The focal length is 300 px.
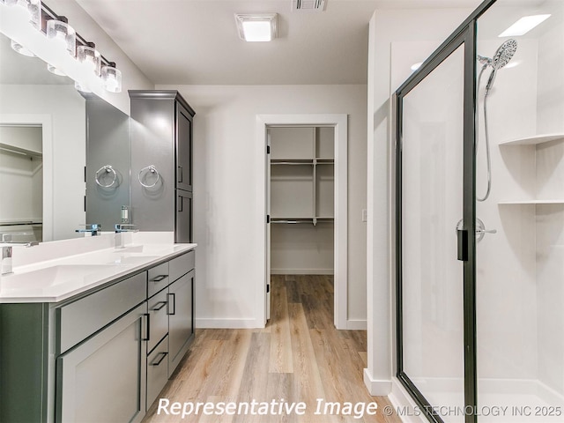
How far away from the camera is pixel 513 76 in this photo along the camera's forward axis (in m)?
1.54

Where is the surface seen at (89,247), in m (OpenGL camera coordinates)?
(-1.30, -0.24, -2.01)

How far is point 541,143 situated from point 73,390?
8.15 ft

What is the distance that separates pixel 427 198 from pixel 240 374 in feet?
5.73

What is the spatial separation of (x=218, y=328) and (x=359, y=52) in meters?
2.84

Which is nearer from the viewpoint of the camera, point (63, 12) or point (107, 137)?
point (63, 12)

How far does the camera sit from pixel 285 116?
3004mm

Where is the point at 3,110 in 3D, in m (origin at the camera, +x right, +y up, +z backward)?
(-1.30, 0.47, -1.39)

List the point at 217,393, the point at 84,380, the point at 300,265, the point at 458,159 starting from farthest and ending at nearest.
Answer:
the point at 300,265
the point at 217,393
the point at 458,159
the point at 84,380

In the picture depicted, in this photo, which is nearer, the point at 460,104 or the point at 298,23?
the point at 460,104

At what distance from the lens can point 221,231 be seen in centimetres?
304

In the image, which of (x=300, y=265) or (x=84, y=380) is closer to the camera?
(x=84, y=380)

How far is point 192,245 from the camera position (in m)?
2.45

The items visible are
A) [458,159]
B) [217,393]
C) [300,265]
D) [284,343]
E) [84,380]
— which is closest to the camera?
[84,380]

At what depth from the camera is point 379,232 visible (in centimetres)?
196

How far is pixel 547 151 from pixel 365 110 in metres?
1.65

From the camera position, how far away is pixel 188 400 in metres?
1.84

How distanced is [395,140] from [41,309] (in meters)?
1.95

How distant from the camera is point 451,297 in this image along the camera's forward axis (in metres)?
1.40

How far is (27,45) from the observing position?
4.95ft

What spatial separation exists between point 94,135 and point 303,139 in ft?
11.7

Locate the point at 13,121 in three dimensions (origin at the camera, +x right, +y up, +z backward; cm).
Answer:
(-129, 44, -143)

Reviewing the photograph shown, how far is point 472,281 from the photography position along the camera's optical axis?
1233mm
